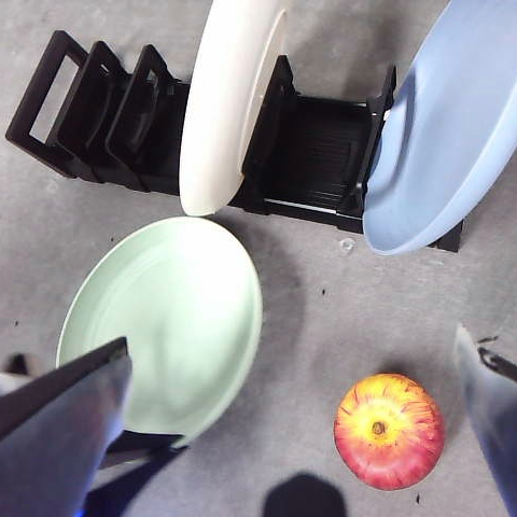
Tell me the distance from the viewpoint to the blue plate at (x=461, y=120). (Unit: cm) Looks like 31.3 cm.
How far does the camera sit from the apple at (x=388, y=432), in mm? The depth is 302 mm.
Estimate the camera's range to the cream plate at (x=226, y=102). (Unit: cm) 27.9 cm from the camera.
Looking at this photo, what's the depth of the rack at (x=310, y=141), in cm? It's 43.9 cm away.
